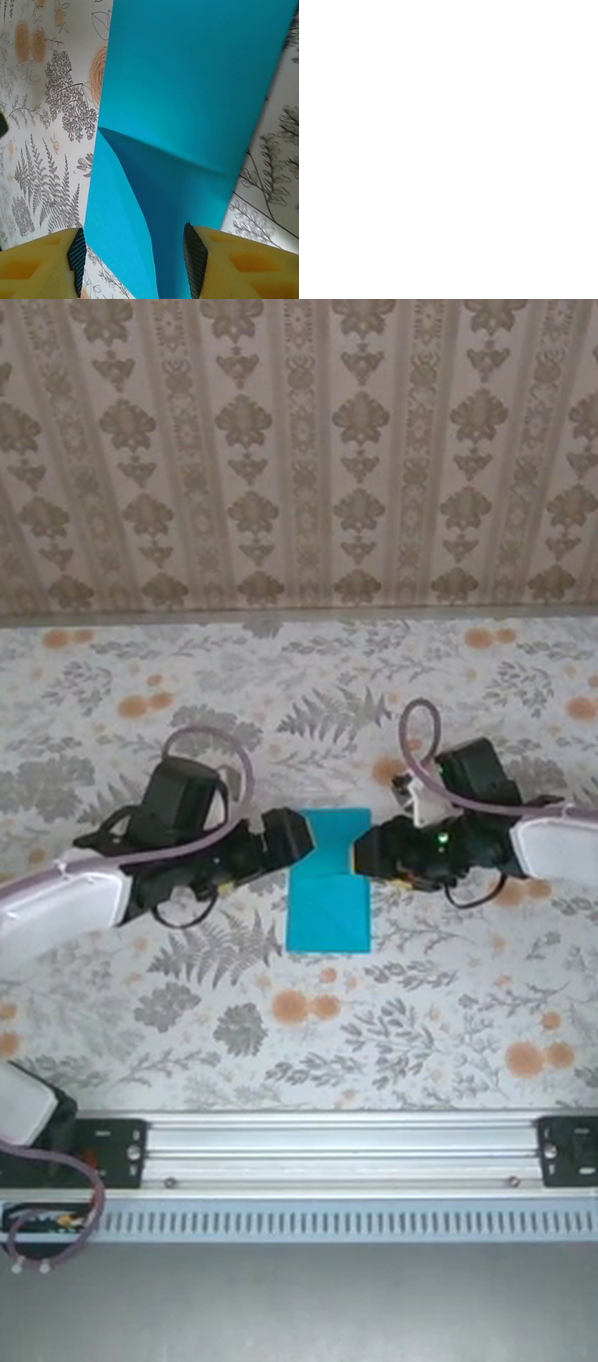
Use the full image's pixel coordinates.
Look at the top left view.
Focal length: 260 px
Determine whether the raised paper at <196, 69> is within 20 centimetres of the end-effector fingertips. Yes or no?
Yes.
